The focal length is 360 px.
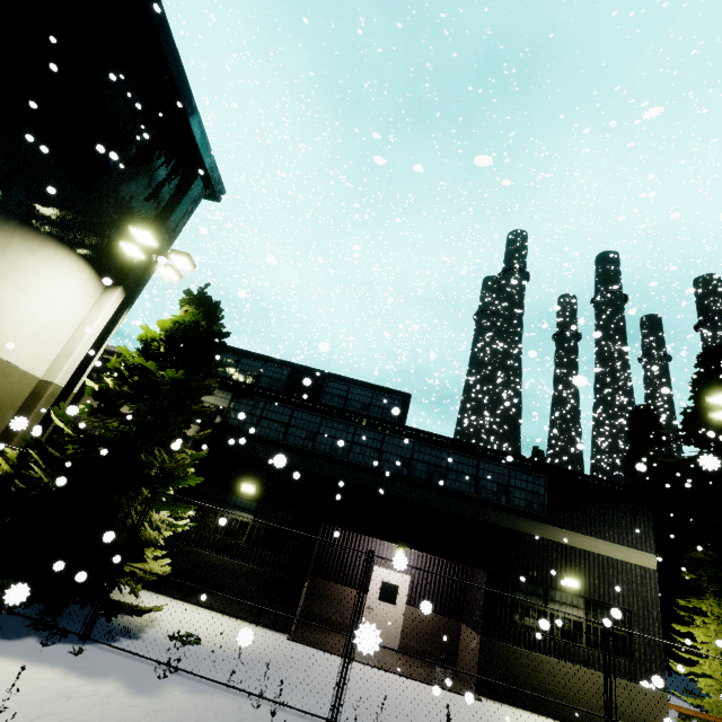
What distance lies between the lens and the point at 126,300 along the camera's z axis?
11289mm

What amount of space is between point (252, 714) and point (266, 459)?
797 cm

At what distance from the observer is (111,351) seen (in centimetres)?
1556

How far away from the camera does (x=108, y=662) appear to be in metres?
6.93

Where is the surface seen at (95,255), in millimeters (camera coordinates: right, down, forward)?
(-8866, -3520, 12047)

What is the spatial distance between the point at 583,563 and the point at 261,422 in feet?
42.9

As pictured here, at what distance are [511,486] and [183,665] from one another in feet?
38.4

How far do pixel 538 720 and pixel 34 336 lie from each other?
18.7m

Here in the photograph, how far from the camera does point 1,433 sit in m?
10.5

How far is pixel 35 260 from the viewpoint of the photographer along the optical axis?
33.4 feet

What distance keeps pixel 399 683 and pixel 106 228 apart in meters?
16.9

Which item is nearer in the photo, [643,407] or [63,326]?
[63,326]

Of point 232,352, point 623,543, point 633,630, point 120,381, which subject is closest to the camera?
point 120,381

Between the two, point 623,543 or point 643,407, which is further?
point 643,407

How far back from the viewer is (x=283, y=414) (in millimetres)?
14883

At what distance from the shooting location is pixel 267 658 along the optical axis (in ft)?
30.7

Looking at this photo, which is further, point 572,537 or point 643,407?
point 643,407

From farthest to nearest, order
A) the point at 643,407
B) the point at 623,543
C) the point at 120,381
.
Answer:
the point at 643,407
the point at 623,543
the point at 120,381

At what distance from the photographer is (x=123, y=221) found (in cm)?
1283

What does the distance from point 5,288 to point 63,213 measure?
2.71 meters

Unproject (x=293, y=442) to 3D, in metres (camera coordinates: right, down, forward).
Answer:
(-2.68, 3.27, 14.41)

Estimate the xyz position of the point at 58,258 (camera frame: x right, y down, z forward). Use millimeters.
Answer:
(-9072, -3058, 10812)

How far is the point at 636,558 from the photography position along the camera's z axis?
515 inches
